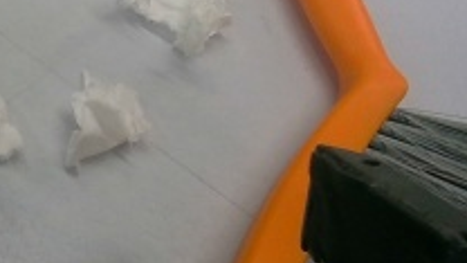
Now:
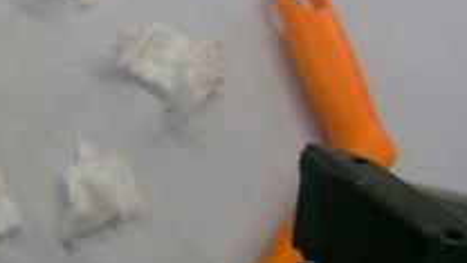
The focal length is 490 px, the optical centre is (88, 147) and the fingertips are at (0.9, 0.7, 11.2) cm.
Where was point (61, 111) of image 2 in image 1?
[66, 47]
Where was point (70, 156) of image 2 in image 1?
[75, 88]
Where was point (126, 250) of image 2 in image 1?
[133, 177]
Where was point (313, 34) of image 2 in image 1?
out of view
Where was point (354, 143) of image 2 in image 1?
[364, 77]
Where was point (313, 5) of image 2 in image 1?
out of view
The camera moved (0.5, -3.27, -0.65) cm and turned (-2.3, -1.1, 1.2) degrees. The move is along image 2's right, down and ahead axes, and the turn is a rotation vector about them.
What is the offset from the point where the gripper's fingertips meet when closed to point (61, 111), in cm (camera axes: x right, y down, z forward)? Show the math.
Match in image 1: (66, 47)
Lens distortion: small
With the camera's turn undone = (66, 47) rotated by (2.3, 1.1, -1.2) degrees = (73, 27)
Shift in y = 27 - 111 = -84 px
Pixels from centre = 27 - 147 = -120 px
Depth = (focal length · move down - pixels from centre · move ahead) / shift = (490 · (-3.27) - (-120) · (-0.65)) / (-84) = (-1602.3 - 78) / (-84) = -1680.3 / (-84) = 20.0 cm
Right of the camera = (x - centre x) · depth / focal length = (61 - 88) · 20.0 / 490 = -1.1 cm
Down from the camera = (y - centre y) · depth / focal length = (111 - 147) · 20.0 / 490 = -1.5 cm
From the fingertips = (right, down, depth) - fingertips = (-1.1, -1.5, 20.0) - (0.9, 0.7, 11.2) = (-2.0, -2.2, 8.8) cm
If I closed now, would that point be between the fingertips? no
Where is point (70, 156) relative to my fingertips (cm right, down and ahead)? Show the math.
Match in image 1: (75, 88)
Lens distortion: small
With the camera's turn undone = (75, 88) rotated by (2.3, 1.1, -1.2) degrees = (83, 68)
Shift in y = 68 - 156 = -88 px
Pixels from centre = 68 - 147 = -79 px
Depth = (focal length · move down - pixels from centre · move ahead) / shift = (490 · (-3.27) - (-79) · (-0.65)) / (-88) = (-1602.3 - 51.35) / (-88) = -1653.65 / (-88) = 18.8 cm
Right of the camera = (x - centre x) · depth / focal length = (70 - 88) · 18.8 / 490 = -0.7 cm
Down from the camera = (y - centre y) · depth / focal length = (156 - 147) · 18.8 / 490 = 0.3 cm
From the fingertips = (right, down, depth) - fingertips = (-0.7, 0.3, 18.8) - (0.9, 0.7, 11.2) = (-1.6, -0.4, 7.6) cm
If I closed now, would that point be between the fingertips? no
